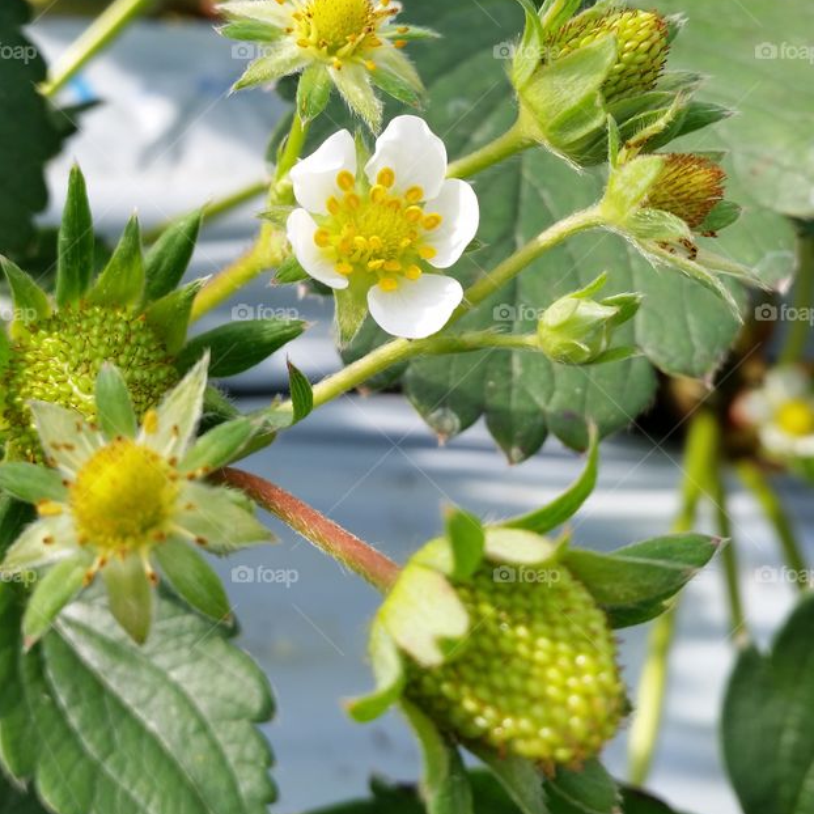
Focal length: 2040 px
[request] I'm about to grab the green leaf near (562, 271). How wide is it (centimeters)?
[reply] 5.6cm.
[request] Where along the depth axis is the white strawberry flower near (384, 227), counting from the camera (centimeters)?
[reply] 22.7cm.
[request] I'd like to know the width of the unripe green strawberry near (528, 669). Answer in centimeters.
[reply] 2.2cm.
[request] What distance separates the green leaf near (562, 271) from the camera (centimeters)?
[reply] 28.2cm.
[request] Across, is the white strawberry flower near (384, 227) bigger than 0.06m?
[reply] No.
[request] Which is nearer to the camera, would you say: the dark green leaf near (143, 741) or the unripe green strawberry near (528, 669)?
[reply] The unripe green strawberry.
